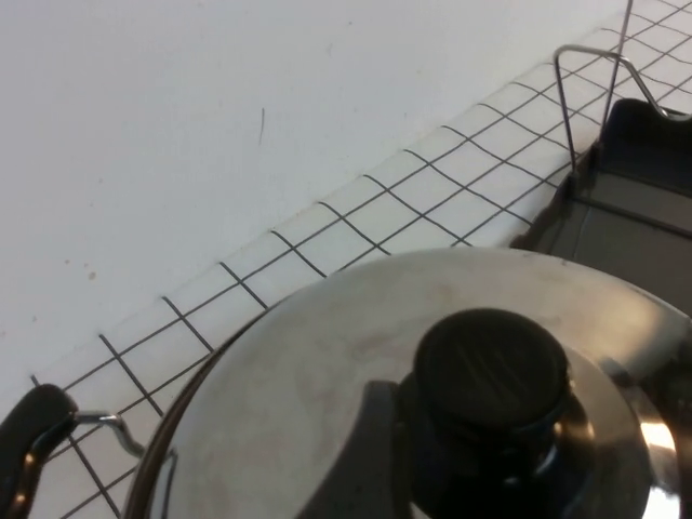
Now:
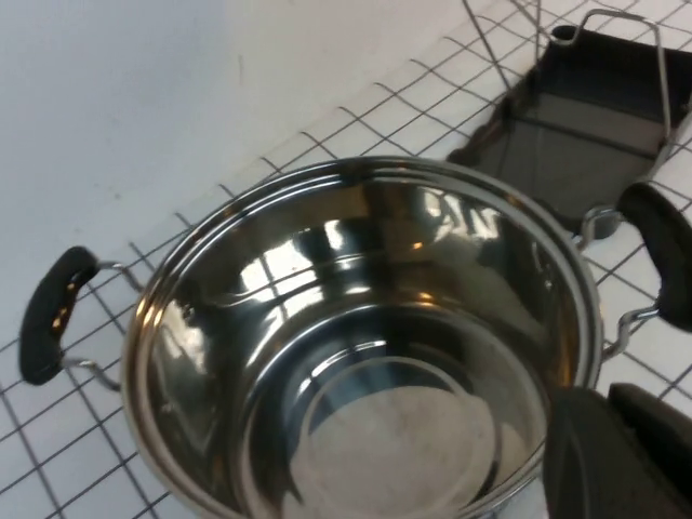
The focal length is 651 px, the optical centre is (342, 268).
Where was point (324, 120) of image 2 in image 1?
[347, 189]
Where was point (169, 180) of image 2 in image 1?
[161, 255]
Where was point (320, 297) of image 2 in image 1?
hidden
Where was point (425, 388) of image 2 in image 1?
out of view
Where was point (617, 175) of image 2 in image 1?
out of view
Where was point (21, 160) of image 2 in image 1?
out of view
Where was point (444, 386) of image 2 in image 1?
out of view
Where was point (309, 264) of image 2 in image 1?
hidden
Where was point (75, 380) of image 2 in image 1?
out of view
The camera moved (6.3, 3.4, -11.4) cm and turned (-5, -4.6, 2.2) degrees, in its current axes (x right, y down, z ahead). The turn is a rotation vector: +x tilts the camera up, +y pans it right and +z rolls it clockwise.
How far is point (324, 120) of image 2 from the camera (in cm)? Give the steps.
Same point in image 1: (347, 189)
Lens distortion: small
Corrected for the turn = (347, 189) rotated by (5, 4.6, -2.2) degrees = (396, 129)
Shift in x = 396 - 324 = 72 px
Pixels from centre = 396 - 342 = 54 px
Depth = (focal length * move right - pixels from centre * move ahead) / shift = (651 * 6.3 - 54 * (-11.4)) / 72 = (4101.3 - (-615.6)) / 72 = 4716.9 / 72 = 65.5 cm
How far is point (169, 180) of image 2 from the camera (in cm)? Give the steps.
Same point in image 1: (161, 255)
Lens distortion: small
Corrected for the turn = (161, 255) rotated by (5, 4.6, -2.2) degrees = (214, 205)
Shift in x = 214 - 169 = 45 px
Pixels from centre = 214 - 342 = -128 px
Depth = (focal length * move right - pixels from centre * move ahead) / shift = (651 * 6.3 - (-128) * (-11.4)) / 45 = (4101.3 - 1459.2) / 45 = 2642.1 / 45 = 58.7 cm
